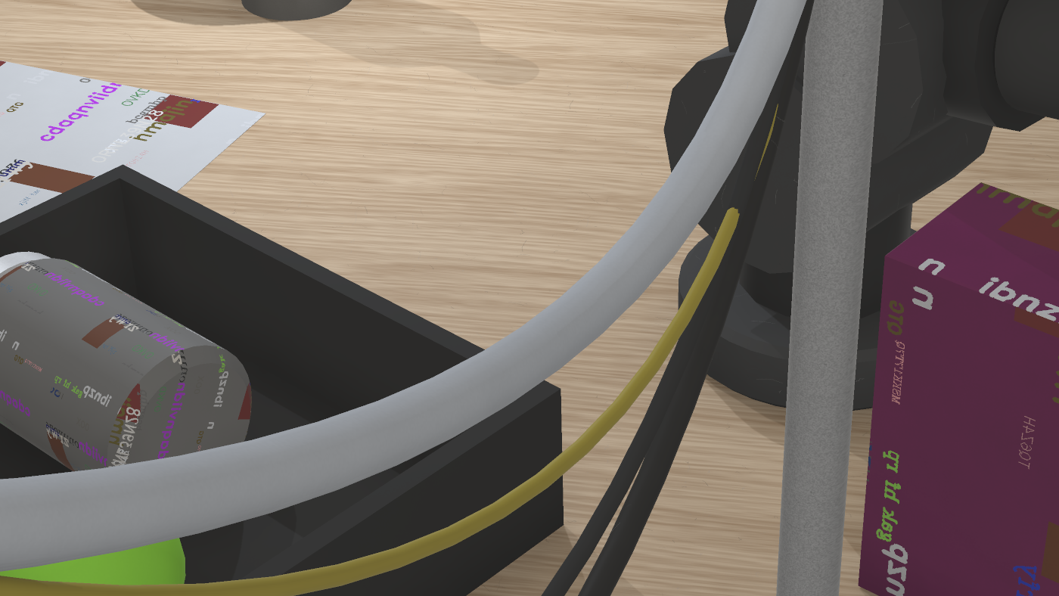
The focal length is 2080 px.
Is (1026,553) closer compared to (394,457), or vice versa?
(394,457)

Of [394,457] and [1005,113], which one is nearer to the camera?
[394,457]

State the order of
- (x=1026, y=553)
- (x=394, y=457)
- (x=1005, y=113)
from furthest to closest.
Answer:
1. (x=1005, y=113)
2. (x=1026, y=553)
3. (x=394, y=457)

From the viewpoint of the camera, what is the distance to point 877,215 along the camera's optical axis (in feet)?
3.104

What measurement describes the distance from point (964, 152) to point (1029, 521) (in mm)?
233

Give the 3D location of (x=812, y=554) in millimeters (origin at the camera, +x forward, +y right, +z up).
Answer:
(717, 98, -88)

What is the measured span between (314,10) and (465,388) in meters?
0.988

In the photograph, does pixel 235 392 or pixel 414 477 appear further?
pixel 235 392

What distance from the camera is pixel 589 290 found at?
0.469m

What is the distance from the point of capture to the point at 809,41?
61.8 centimetres

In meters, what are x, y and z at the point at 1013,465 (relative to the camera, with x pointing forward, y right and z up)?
(0.800, 0.186, -0.064)

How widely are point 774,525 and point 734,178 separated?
16.1 centimetres

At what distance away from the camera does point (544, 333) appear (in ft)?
1.463

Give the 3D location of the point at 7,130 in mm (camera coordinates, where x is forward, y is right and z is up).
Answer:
(1251, -314, 101)

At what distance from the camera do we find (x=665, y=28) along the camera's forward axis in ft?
4.413

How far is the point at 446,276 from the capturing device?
1.103 metres

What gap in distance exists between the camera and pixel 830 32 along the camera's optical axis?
23.98 inches

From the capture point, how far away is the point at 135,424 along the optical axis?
2.916 feet

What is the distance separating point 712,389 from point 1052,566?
0.239m

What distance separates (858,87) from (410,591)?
33.6 centimetres

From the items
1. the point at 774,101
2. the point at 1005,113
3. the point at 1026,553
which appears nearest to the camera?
the point at 774,101

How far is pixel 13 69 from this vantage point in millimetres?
1318

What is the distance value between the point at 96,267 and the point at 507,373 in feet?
2.195
